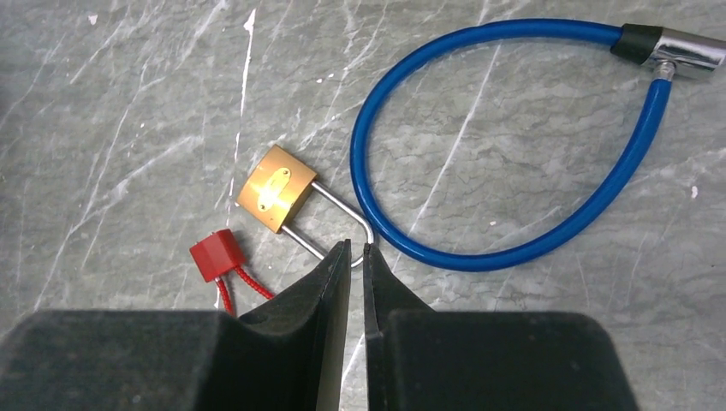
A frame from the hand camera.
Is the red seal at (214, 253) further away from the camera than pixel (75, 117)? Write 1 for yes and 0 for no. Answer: 0
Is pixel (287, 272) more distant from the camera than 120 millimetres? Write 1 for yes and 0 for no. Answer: 1
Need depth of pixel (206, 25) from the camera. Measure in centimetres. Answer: 34.2 centimetres.
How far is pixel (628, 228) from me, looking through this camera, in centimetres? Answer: 24.7 centimetres.
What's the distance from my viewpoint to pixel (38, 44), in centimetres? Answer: 38.3 centimetres.
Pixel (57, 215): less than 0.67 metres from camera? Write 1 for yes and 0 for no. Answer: 1
